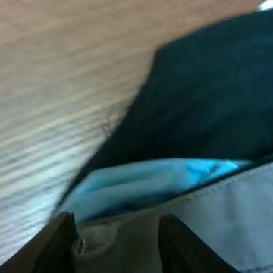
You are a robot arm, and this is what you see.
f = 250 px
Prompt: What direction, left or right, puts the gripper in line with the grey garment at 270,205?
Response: right

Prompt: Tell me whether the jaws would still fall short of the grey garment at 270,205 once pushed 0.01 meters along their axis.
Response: yes

